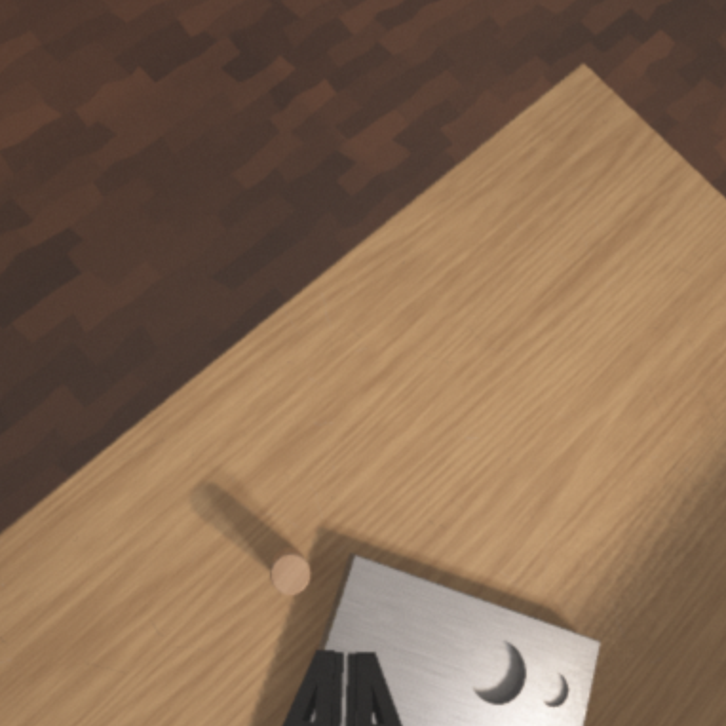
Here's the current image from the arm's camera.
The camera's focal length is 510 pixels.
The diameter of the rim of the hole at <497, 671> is 4.0cm.
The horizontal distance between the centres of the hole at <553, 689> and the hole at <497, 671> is 4.0cm.
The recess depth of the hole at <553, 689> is 0.4cm.
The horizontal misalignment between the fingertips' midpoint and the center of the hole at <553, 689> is 18.5cm.
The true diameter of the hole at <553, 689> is 2.2cm.
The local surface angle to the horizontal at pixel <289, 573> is 0 deg.
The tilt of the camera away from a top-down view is 19 deg.
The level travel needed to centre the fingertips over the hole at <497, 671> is 14.5cm.
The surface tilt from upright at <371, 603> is 90 deg.
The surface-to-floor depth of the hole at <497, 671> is 1.0cm.
